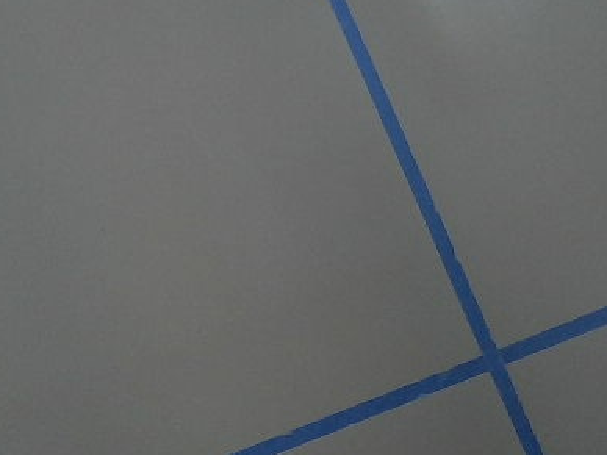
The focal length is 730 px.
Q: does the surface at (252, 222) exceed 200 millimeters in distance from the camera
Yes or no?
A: Yes
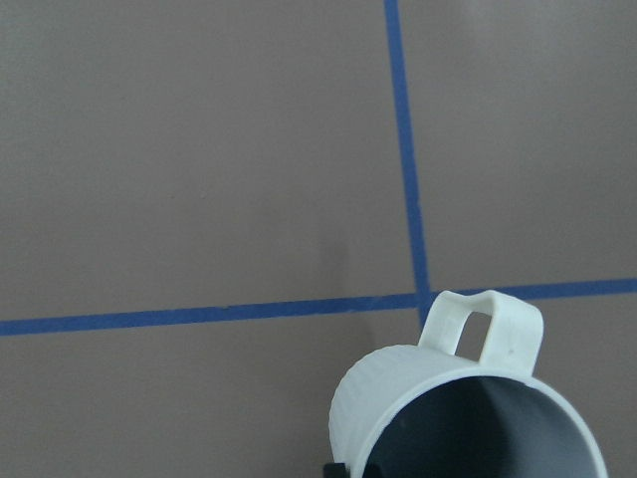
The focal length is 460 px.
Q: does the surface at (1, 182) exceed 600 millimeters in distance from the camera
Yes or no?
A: No
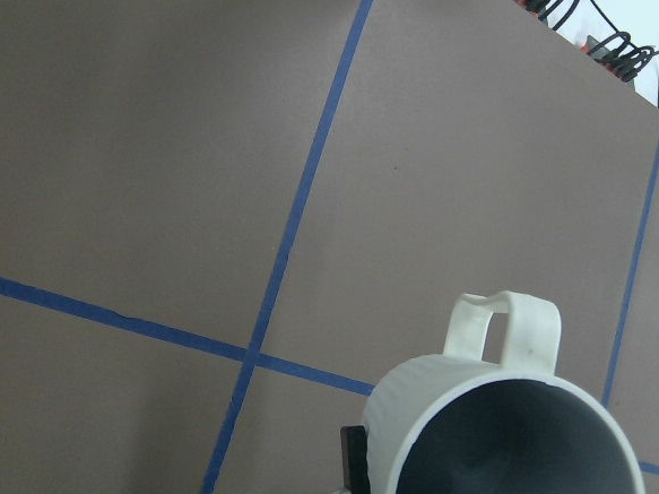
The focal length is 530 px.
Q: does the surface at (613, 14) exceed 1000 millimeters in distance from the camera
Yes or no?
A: No
